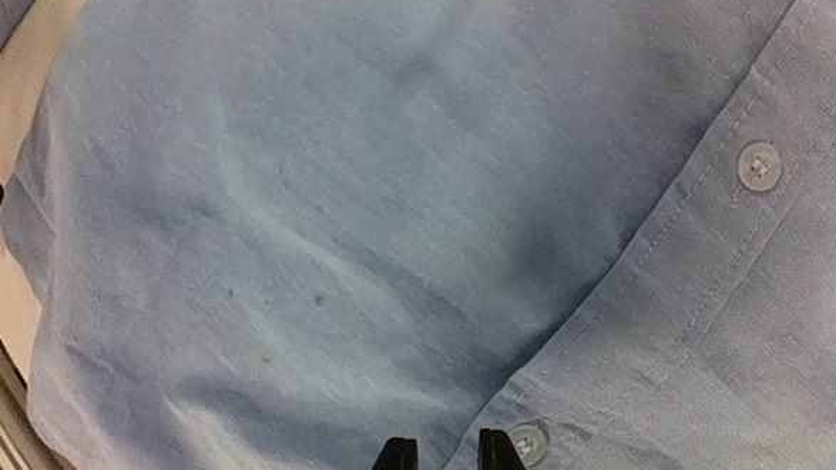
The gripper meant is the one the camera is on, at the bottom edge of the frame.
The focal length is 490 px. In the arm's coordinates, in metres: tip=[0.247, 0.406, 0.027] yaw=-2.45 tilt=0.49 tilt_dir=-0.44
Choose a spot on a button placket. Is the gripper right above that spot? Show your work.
Button placket: at (741, 222)
Spot straight below the gripper: (464, 412)
Error right in the image ≈ 0.068 m
Error up in the image ≈ 0.048 m
Image right, in the arm's axes = (cos(yaw), sin(yaw)) = (cos(-2.45), sin(-2.45)) = (-0.770, -0.638)
Image up, in the arm's axes = (-sin(yaw), cos(yaw)) = (0.638, -0.770)
Move = error right × image right + error up × image up = 0.068 × (-0.770, -0.638) + 0.048 × (0.638, -0.770) = (-0.022, -0.080) m
Target = tip + move = (0.247, 0.406) + (-0.022, -0.080) = (0.225, 0.326) m
Distance to move = √((-0.022)² + (-0.080)²) = 0.083 m
Lined up (within 0.02 m)? 0.083 ≥ 0.02, so no
